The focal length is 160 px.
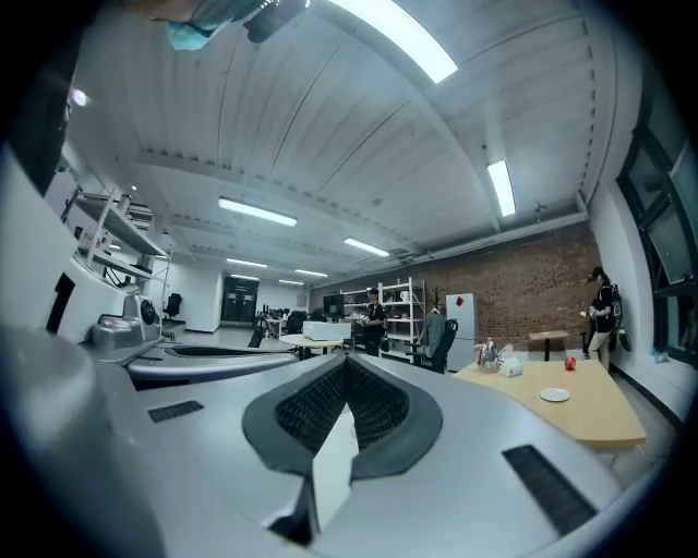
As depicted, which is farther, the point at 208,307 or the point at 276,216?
the point at 208,307

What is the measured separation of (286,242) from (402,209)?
2.86 meters

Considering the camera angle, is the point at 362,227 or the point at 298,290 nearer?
the point at 362,227

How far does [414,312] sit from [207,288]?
706.0 cm

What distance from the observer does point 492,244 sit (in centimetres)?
267.0

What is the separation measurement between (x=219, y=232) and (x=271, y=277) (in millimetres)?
2837

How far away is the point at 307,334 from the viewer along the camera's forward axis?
96.82 inches

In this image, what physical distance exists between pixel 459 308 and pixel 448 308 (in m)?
0.22

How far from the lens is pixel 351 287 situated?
6.44m

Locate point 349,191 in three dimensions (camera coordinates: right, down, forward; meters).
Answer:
(0.015, -1.215, 2.254)

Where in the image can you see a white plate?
[555,395]

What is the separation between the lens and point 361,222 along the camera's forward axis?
2934mm

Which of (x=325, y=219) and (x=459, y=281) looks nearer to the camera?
(x=325, y=219)

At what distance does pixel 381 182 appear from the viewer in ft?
6.73

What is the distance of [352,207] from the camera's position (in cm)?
264.6

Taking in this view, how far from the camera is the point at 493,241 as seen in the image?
8.409ft

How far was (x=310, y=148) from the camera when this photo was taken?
1.54 meters

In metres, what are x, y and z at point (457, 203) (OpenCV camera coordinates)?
(1.792, -1.168, 2.291)
